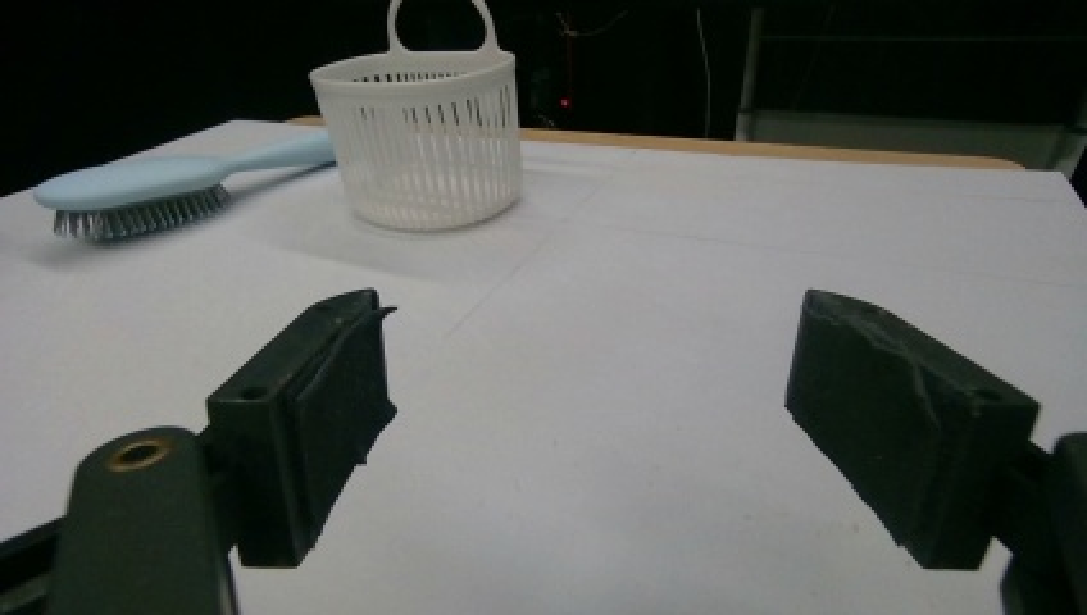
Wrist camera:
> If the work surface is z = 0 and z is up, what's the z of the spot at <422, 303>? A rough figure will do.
Its height is 0 inches.
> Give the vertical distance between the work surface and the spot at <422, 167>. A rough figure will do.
Its height is 2 inches.
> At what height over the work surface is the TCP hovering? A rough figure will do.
I'd estimate 3 inches.
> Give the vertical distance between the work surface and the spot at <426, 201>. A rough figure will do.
It's 1 inch up.
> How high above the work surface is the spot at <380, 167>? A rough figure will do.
It's 2 inches up.
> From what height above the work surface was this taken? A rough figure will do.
The camera is at 6 inches.
